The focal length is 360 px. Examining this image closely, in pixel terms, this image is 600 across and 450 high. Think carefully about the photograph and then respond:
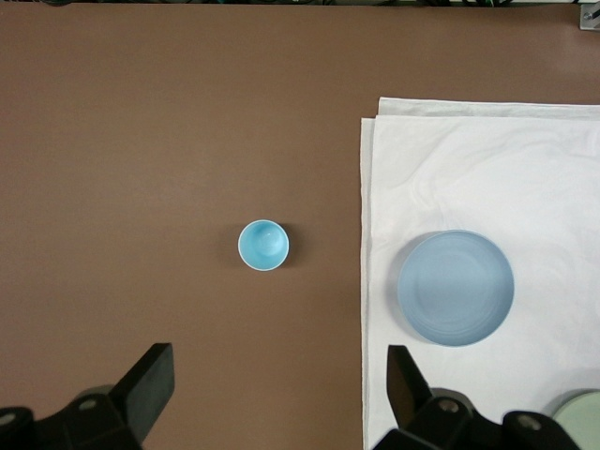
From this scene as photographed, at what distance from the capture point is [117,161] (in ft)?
2.030

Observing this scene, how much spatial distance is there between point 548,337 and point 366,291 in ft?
1.080

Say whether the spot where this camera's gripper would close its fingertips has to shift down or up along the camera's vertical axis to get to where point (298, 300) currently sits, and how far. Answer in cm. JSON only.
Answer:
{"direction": "down", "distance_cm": 6.1}

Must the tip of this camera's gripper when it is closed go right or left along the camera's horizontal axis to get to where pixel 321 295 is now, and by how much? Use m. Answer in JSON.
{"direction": "right", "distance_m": 0.042}

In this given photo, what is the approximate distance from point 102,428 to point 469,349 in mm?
655

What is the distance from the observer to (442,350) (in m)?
0.628

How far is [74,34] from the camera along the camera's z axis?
61.1 cm

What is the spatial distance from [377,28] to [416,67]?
9.4 cm

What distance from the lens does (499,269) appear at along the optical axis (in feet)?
2.003

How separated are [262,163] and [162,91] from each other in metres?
0.210

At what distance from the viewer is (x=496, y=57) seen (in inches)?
24.01

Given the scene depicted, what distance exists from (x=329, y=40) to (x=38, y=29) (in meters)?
0.492

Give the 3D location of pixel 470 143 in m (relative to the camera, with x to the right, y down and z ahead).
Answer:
(0.284, -0.145, 0.614)

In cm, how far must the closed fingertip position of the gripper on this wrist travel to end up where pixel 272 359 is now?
49.8

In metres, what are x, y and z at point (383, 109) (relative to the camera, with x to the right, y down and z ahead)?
(0.137, -0.203, 0.614)

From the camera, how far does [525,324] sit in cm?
62.5

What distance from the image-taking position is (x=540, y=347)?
62.6cm

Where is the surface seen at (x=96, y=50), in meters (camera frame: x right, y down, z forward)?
(-0.351, -0.304, 0.612)

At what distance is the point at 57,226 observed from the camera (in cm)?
62.3

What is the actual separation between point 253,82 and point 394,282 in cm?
41.8

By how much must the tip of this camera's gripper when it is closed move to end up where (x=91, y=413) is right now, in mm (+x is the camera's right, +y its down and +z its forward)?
(-48, -11, -64)

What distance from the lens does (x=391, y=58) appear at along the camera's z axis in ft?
2.004
